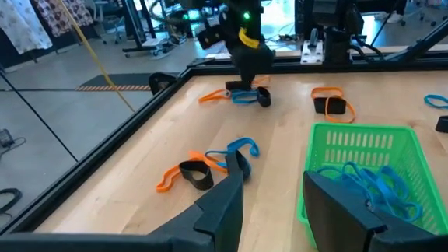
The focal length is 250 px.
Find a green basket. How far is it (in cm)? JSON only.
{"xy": [376, 146], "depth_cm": 30.4}
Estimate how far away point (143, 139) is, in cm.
43.8
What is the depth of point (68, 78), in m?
3.518
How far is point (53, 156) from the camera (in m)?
1.927
